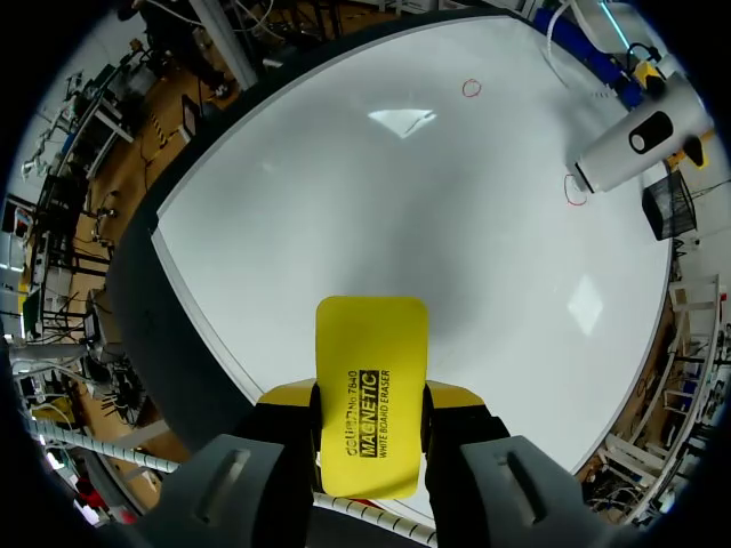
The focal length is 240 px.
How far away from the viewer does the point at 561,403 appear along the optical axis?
0.503 ft

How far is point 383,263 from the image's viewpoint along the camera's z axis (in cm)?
17.5

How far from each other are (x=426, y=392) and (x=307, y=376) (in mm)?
109

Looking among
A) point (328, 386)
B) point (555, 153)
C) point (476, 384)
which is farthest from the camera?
point (555, 153)

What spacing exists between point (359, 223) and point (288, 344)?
10.7cm

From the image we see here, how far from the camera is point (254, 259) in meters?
0.180

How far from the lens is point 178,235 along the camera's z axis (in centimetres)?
18.8

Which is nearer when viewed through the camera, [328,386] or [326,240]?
[328,386]

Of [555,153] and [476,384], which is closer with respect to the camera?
[476,384]

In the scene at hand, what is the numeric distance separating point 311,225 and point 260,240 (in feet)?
0.147

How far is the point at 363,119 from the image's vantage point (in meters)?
0.192

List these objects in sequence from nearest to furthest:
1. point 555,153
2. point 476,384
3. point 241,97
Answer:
point 476,384 → point 555,153 → point 241,97

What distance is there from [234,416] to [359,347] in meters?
0.172

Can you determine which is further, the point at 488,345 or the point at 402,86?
the point at 402,86

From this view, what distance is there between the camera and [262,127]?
19.8 centimetres

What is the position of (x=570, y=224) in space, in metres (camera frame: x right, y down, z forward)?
(0.196, -0.054, 0.173)

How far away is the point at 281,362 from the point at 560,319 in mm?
239

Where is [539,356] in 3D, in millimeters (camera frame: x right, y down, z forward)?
(143, 66, 161)

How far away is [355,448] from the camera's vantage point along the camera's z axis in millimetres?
82

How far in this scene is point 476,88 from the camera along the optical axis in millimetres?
194

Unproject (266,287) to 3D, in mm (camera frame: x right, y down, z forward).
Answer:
(-82, 6, 177)

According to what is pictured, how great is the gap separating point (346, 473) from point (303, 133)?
10.12 inches

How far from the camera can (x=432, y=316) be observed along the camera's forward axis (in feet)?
0.556
